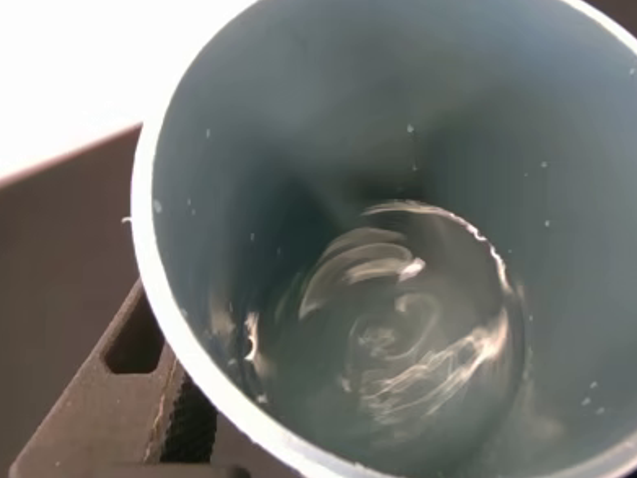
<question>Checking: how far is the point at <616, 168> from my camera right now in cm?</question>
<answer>8.2 centimeters</answer>
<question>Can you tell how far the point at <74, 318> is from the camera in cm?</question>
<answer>32.9 centimeters</answer>
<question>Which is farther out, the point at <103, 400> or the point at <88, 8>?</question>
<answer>The point at <88, 8></answer>
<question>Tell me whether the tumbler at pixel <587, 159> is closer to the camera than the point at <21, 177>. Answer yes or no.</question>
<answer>Yes</answer>
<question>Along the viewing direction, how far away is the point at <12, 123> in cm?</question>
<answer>34.3 centimeters</answer>
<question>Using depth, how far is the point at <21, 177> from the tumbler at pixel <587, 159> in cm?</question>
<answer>38.8 centimeters</answer>
